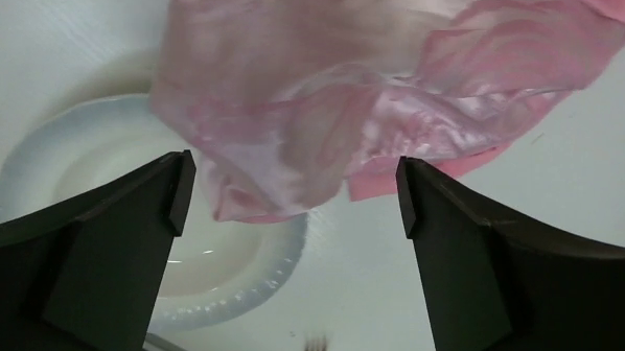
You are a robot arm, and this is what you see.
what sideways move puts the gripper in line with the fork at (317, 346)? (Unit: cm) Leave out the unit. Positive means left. -1.4
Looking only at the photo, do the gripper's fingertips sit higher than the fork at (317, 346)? yes
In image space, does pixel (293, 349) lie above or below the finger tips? below
